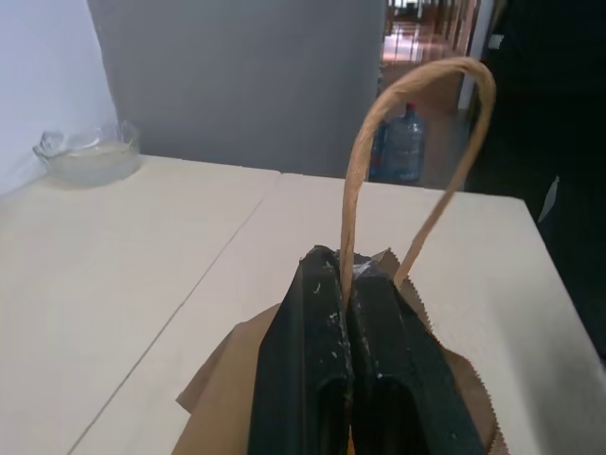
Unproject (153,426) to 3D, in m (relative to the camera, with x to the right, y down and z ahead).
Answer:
(-0.112, 0.148, 0.277)

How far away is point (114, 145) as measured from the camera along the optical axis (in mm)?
675

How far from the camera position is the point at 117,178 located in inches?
25.11

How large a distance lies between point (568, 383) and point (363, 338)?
1.102 feet

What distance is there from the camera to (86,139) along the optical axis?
27.19 inches

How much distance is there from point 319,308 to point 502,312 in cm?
36.7

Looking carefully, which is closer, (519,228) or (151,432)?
(151,432)

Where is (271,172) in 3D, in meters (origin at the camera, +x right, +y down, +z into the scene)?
(-0.057, -0.098, 0.660)

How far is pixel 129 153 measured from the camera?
2.158 feet

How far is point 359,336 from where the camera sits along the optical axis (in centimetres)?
6.4

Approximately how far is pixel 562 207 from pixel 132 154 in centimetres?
93.2

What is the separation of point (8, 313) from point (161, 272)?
0.494 feet

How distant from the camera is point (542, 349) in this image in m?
0.332

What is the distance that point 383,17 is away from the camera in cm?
63.2

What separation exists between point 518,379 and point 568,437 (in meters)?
0.049

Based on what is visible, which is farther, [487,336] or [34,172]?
[34,172]

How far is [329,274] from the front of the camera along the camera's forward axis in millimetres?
77

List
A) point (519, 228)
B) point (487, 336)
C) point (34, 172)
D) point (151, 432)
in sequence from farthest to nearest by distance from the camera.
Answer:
1. point (34, 172)
2. point (519, 228)
3. point (487, 336)
4. point (151, 432)

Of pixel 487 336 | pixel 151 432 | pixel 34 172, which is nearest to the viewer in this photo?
pixel 151 432

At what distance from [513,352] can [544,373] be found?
0.028 meters

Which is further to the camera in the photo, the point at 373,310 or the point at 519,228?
the point at 519,228

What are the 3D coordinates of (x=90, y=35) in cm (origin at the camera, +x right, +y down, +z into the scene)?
(-40.7, -37.0, 70.6)

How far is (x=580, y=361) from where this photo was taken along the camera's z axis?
32.1 cm
